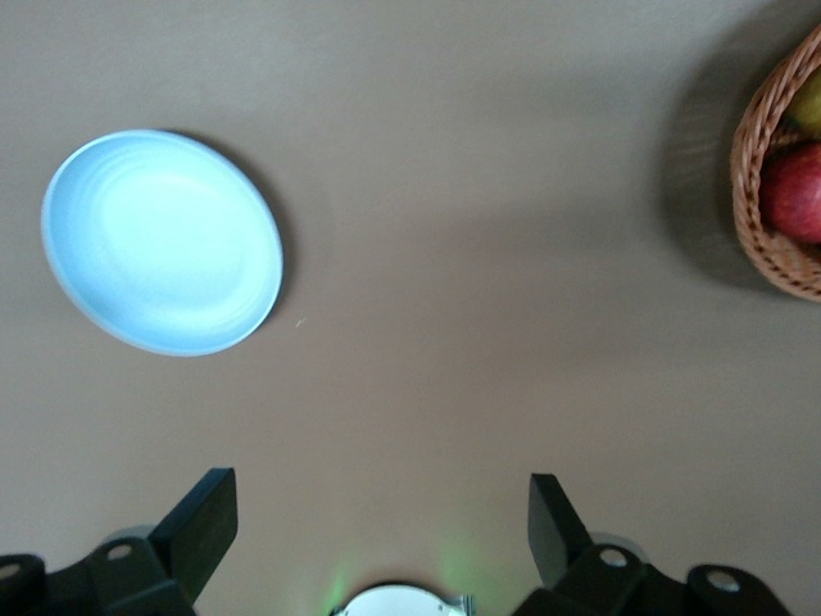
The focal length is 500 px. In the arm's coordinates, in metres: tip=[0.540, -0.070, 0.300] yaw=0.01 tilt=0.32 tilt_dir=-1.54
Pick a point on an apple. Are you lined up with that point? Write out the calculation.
Apple: pixel (798, 193)
Where the gripper would land: (399, 246)
Gap right in the image ≈ 0.294 m
Gap up in the image ≈ 0.056 m
Image right, in the arm's axes = (cos(yaw), sin(yaw)) = (cos(0.01), sin(0.01)) = (1.000, 0.010)
Image up, in the arm's axes = (-sin(yaw), cos(yaw)) = (-0.010, 1.000)
Move = gap right × image right + gap up × image up = 0.294 × (1.000, 0.010) + 0.056 × (-0.010, 1.000) = (0.293, 0.059) m
Target = tip + move = (0.540, -0.070) + (0.293, 0.059) = (0.833, -0.011) m
Length of the move = √(0.293² + 0.059²) = 0.299 m
Lined up (within 0.02 m)? 0.299 ≥ 0.02, so no
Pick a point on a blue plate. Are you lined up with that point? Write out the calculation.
Blue plate: pixel (160, 241)
Where the gripper would land: (399, 246)
Gap right in the image ≈ -0.211 m
Gap up in the image ≈ 0.009 m
Image right, in the arm's axes = (cos(yaw), sin(yaw)) = (cos(0.01), sin(0.01)) = (1.000, 0.010)
Image up, in the arm's axes = (-sin(yaw), cos(yaw)) = (-0.010, 1.000)
Move = gap right × image right + gap up × image up = -0.211 × (1.000, 0.010) + 0.009 × (-0.010, 1.000) = (-0.211, 0.007) m
Target = tip + move = (0.540, -0.070) + (-0.211, 0.007) = (0.329, -0.063) m
Length of the move = √((-0.211)² + 0.007²) = 0.211 m
Lined up (within 0.02 m)? 0.211 ≥ 0.02, so no
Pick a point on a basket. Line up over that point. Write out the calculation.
Basket: pixel (769, 193)
Where the gripper would land: (399, 246)
Gap right in the image ≈ 0.284 m
Gap up in the image ≈ 0.053 m
Image right, in the arm's axes = (cos(yaw), sin(yaw)) = (cos(0.01), sin(0.01)) = (1.000, 0.010)
Image up, in the arm's axes = (-sin(yaw), cos(yaw)) = (-0.010, 1.000)
Move = gap right × image right + gap up × image up = 0.284 × (1.000, 0.010) + 0.053 × (-0.010, 1.000) = (0.283, 0.056) m
Target = tip + move = (0.540, -0.070) + (0.283, 0.056) = (0.823, -0.014) m
Length of the move = √(0.283² + 0.056²) = 0.288 m
Lined up already (within 0.02 m)? 0.288 ≥ 0.02, so no
